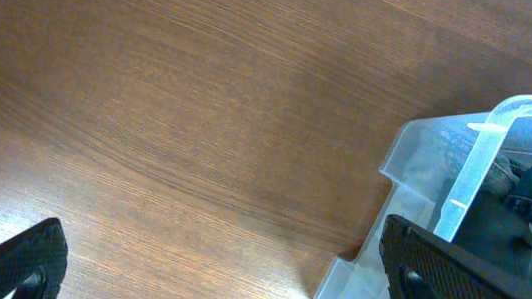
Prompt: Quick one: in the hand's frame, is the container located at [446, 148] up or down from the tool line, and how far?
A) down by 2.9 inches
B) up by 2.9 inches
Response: A

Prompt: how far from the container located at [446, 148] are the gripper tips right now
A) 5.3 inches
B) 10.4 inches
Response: B

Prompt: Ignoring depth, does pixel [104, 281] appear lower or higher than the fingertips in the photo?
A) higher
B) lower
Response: B

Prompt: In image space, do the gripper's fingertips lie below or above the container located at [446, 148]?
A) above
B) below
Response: B

